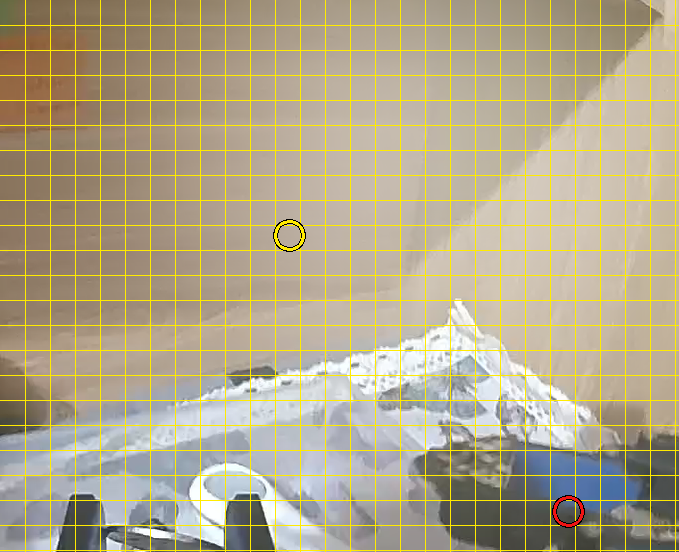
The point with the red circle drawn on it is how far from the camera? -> 158 millimetres.
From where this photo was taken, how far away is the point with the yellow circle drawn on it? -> 510 millimetres.
